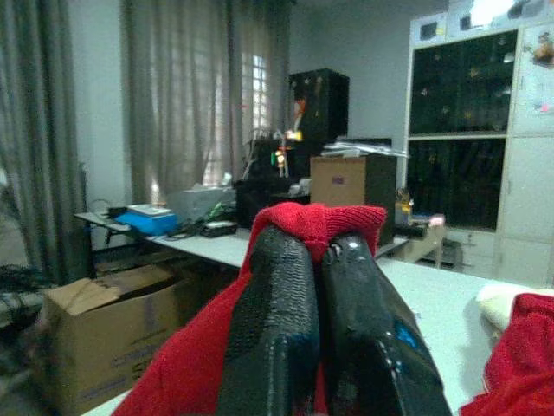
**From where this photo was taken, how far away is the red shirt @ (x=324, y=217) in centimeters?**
8.2

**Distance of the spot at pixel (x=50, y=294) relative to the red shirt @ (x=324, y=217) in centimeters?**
136.3

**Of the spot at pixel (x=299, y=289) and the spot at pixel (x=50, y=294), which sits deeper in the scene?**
spot at pixel (x=50, y=294)

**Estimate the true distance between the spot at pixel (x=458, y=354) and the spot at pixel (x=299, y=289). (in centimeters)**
67.3

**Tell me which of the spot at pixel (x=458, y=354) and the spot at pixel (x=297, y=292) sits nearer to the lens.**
spot at pixel (x=297, y=292)

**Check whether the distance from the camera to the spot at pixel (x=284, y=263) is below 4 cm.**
No.

